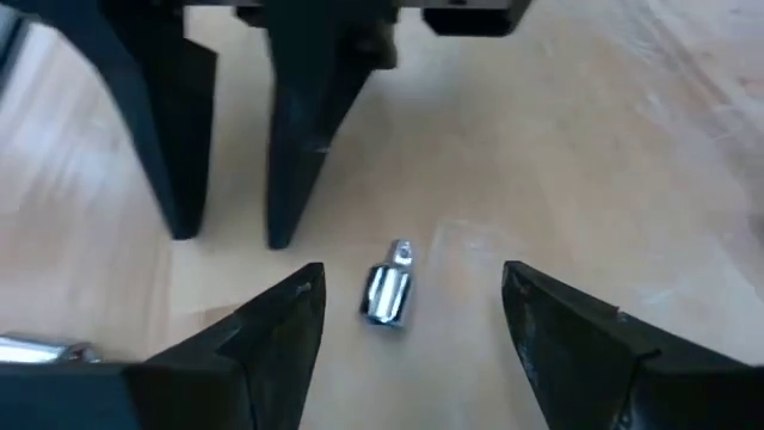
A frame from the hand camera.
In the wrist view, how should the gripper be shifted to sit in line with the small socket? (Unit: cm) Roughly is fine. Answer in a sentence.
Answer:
The planar move that aligns the end effector with the small socket is 1cm left and 1cm down.
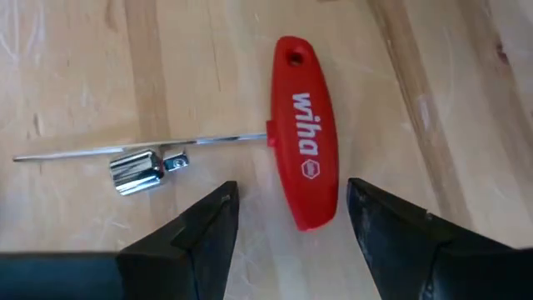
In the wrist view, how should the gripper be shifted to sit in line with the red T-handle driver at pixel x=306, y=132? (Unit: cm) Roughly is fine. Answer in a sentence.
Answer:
The planar move that aligns the end effector with the red T-handle driver at pixel x=306, y=132 is 0cm right and 3cm up.
